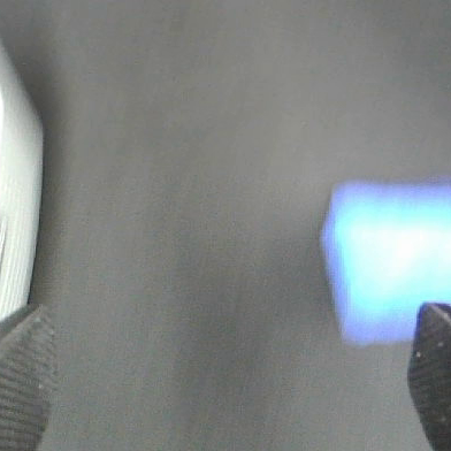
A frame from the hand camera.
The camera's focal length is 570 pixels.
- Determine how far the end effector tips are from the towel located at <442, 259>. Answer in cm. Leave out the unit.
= 43.4
